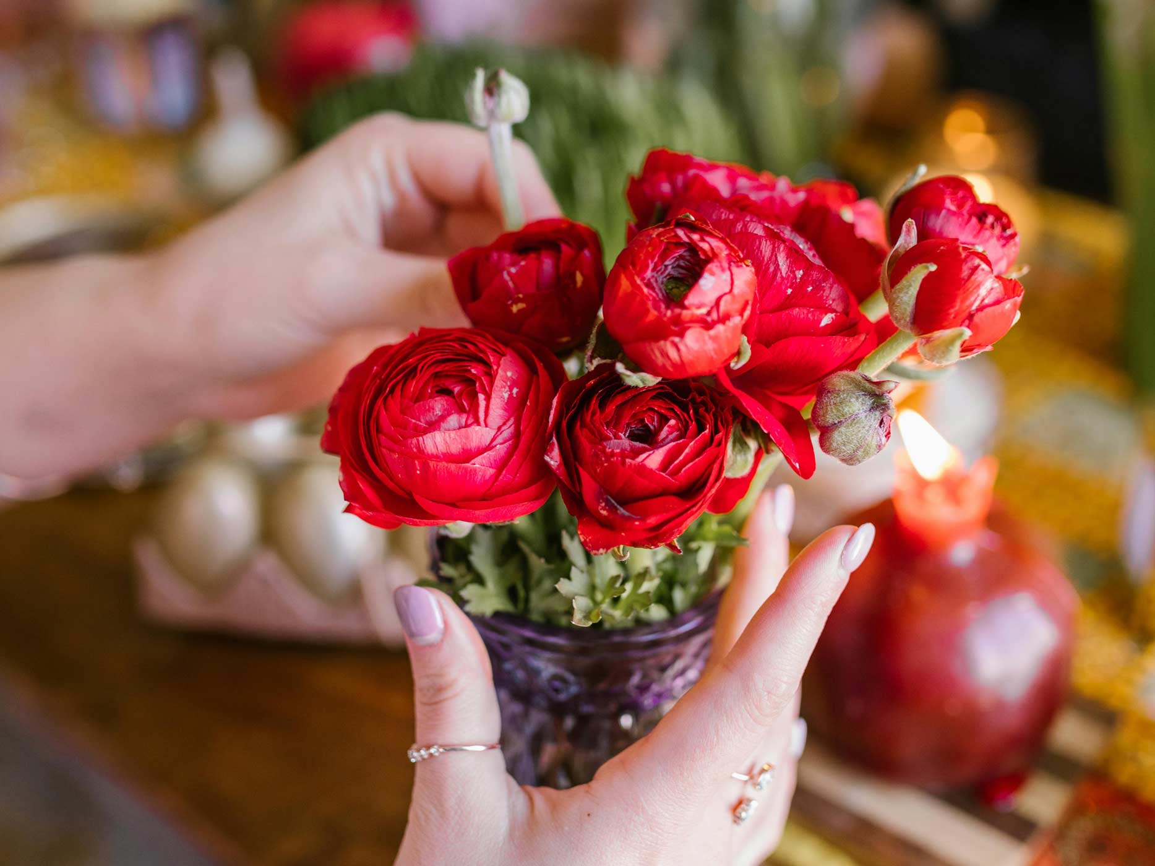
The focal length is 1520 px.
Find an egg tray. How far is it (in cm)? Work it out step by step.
Location: (271, 600)
Endpoints: (138, 589), (394, 610)
Size in pixels = √((394 - 138)² + (610 - 589)²) = 257 px
Physical size ≈ 8.9 cm
Distance = focal length · physical size / size in pixels = 1520 · 8.9 / 257 = 52.6 cm
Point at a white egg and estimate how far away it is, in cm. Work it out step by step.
Location: (321, 531)
Endpoints: (292, 470), (352, 596)
Size in pixels = √((352 - 292)² + (596 - 470)²) = 140 px
Physical size ≈ 4.7 cm
Distance = focal length · physical size / size in pixels = 1520 · 4.7 / 140 = 51.0 cm
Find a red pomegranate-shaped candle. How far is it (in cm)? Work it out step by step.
Location: (945, 632)
Endpoints: (938, 788), (952, 448)
Size in pixels = √((952 - 938)² + (788 - 448)²) = 340 px
Physical size ≈ 9.9 cm
Distance = focal length · physical size / size in pixels = 1520 · 9.9 / 340 = 44.3 cm
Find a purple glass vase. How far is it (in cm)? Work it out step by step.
Location: (587, 687)
Endpoints: (502, 724), (712, 636)
Size in pixels = √((712 - 502)² + (724 - 636)²) = 228 px
Physical size ≈ 5.5 cm
Distance = focal length · physical size / size in pixels = 1520 · 5.5 / 228 = 36.7 cm
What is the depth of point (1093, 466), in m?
0.599
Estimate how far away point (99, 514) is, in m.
0.607
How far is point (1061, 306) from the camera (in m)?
0.695
